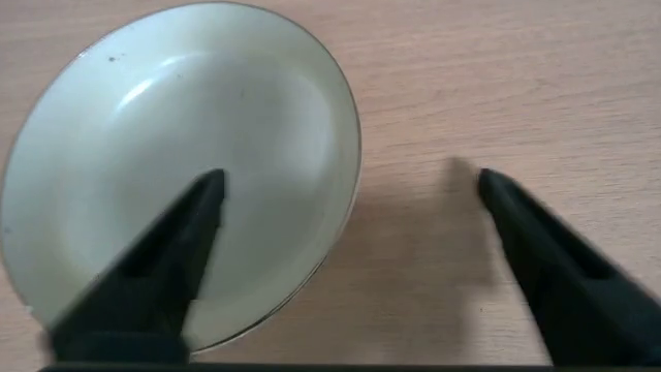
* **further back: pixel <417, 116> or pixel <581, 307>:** Pixel <417, 116>
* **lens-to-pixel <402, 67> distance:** 0.174 m
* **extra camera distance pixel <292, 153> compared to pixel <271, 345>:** 0.022 m
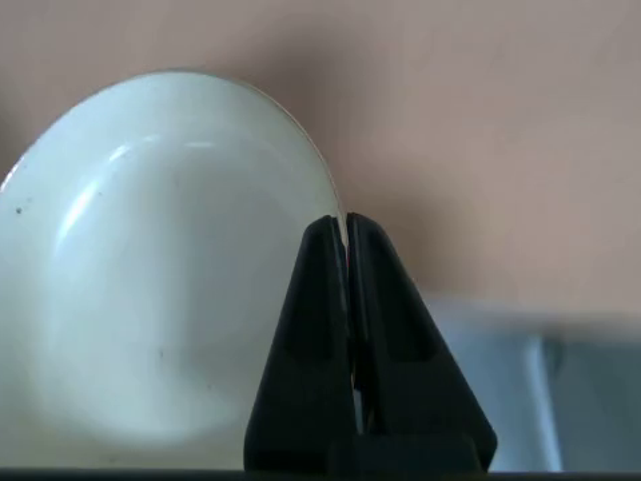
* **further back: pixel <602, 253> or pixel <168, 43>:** Pixel <168, 43>
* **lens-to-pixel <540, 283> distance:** 0.181 m
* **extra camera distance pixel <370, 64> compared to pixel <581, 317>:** 0.061 m
